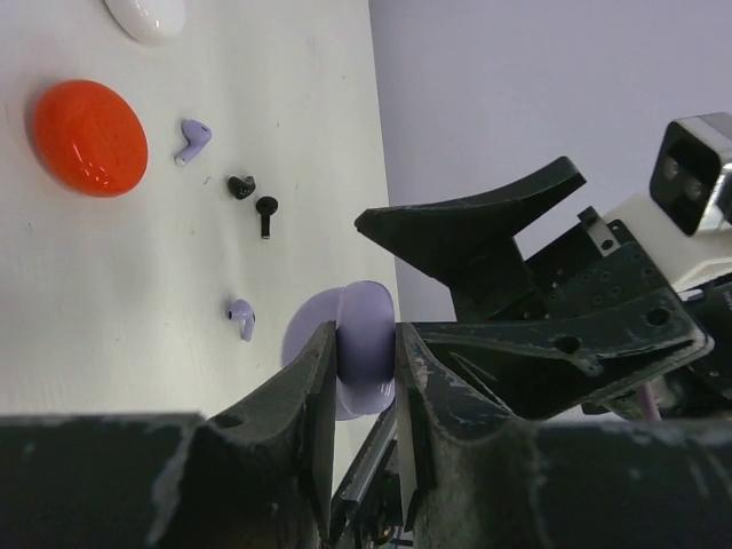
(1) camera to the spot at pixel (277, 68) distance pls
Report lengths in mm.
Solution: Roughly 390mm
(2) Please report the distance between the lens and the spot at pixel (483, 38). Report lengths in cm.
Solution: Roughly 74.3cm
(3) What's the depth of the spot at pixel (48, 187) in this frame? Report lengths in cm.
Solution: Roughly 18.2cm
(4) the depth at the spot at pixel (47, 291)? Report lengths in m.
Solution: Roughly 0.178m
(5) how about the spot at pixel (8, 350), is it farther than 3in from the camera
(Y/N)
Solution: Y
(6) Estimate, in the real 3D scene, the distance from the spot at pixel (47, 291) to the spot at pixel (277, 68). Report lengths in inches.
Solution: Roughly 11.3in
